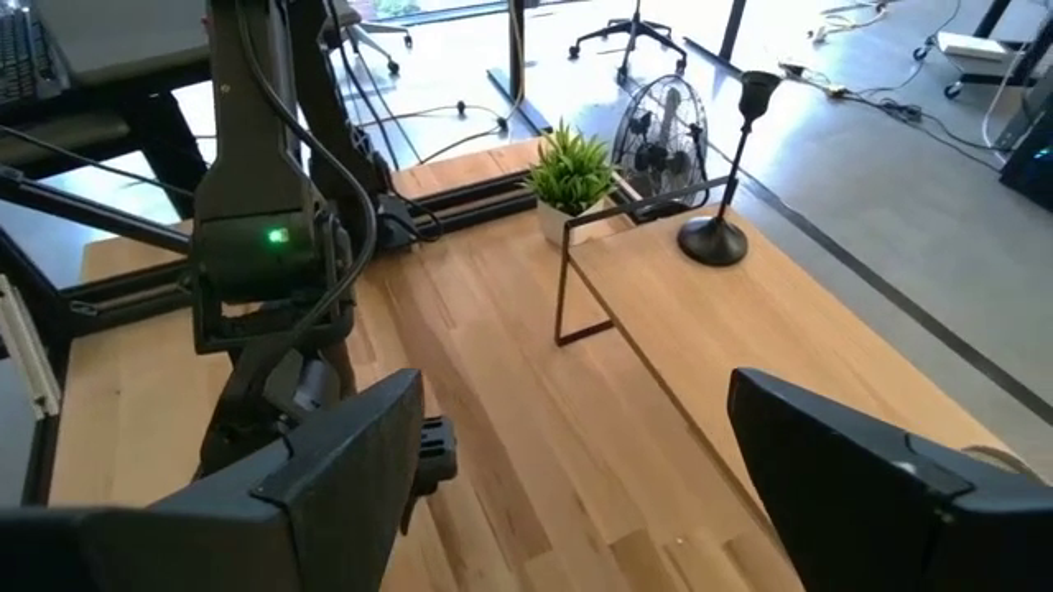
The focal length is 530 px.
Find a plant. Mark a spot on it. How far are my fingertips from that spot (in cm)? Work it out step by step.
Where the fingertips would meet: pixel (588, 387), depth ≈ 10.9 cm
Plant: pixel (568, 181), depth ≈ 66.2 cm
Forward = object depth − fingertip depth = 66.2 − 10.9 = 55.3 cm
Right of the fingertips ≈ 2.9 cm
Down from the fingertips ≈ -16.1 cm
Total distance = √(forward² + right² + down²) = √(55.3² + 2.9² + (-16.1)²) = 57.7 cm
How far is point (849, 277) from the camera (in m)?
1.98
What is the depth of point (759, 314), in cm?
47.3
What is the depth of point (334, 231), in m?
0.32
